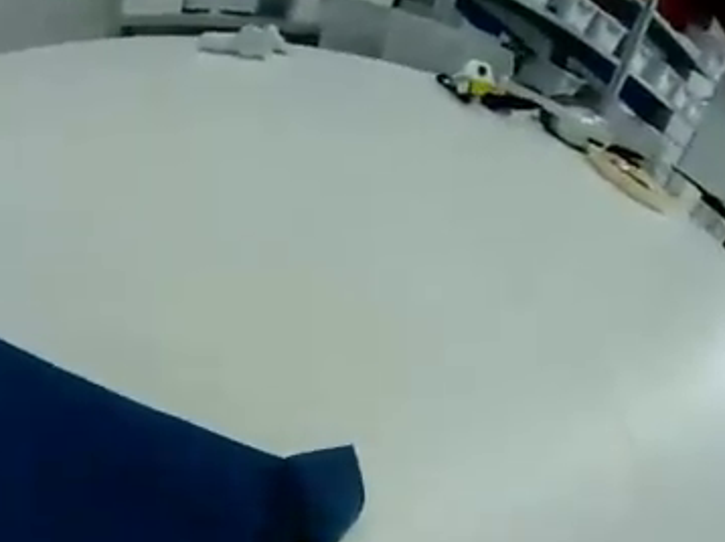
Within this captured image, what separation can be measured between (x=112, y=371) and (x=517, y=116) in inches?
38.03

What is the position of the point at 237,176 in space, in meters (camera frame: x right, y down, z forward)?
(-0.083, -0.067, 0.283)

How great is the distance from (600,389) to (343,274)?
16.6 cm

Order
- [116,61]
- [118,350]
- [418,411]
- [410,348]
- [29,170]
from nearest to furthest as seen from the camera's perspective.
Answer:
[118,350] < [418,411] < [410,348] < [29,170] < [116,61]

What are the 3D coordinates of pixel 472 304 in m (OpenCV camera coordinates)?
(0.064, 0.018, 0.242)

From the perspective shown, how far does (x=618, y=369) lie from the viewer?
24.4cm

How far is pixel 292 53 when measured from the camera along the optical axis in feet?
2.50

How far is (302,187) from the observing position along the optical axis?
0.968ft

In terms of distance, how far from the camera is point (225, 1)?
175.2cm

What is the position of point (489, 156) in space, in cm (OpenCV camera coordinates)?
(15.8, -14.6, 50.7)

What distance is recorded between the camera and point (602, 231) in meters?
0.45

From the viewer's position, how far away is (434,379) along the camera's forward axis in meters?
0.19

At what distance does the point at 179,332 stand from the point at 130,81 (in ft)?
1.41

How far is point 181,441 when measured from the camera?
123 mm

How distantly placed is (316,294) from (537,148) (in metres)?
0.61

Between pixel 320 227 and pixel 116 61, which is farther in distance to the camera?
pixel 116 61

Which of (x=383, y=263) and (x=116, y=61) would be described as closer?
(x=383, y=263)

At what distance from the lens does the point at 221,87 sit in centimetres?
46.2

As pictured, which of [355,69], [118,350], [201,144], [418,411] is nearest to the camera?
[118,350]

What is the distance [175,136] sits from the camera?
1.050 feet

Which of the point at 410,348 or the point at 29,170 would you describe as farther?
the point at 29,170

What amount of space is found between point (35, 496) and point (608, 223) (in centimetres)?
59.7

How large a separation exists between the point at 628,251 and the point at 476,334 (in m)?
0.34
